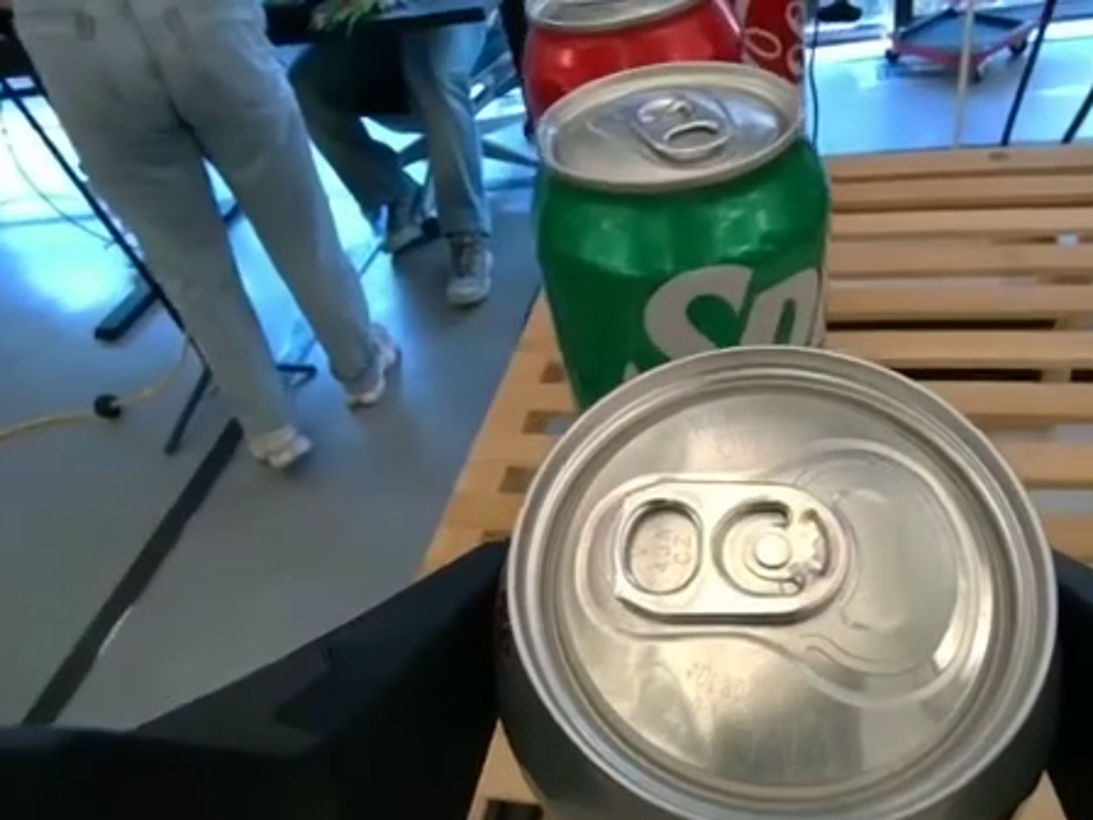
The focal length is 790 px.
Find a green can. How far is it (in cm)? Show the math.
Pixel: (679, 233)
Opposite edges: (537, 256), (825, 181)
Size in the image = sqrt((825 - 537)**2 + (256 - 181)**2) = 298 px
Real size ~ 6.0 cm
Depth = focal length * real size / size in the image = 790 * 6.0 / 298 = 15.9 cm
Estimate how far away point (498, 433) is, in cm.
27.7
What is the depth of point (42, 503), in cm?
183.1
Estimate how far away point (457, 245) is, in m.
2.188
